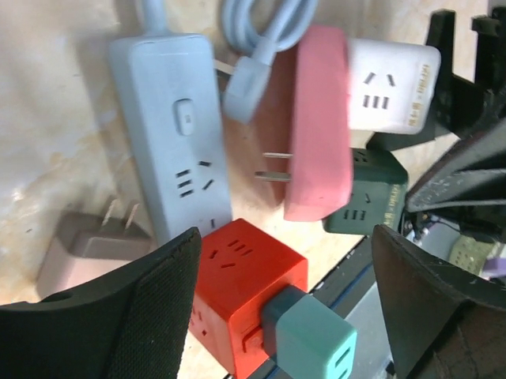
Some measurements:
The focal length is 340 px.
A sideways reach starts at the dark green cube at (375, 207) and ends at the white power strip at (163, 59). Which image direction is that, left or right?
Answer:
left
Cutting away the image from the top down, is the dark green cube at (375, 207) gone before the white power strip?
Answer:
no
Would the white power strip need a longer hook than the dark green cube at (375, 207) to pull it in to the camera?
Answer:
no
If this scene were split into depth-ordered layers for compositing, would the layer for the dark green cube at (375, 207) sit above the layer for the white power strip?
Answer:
no
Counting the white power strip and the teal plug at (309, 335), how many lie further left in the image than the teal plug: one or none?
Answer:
one
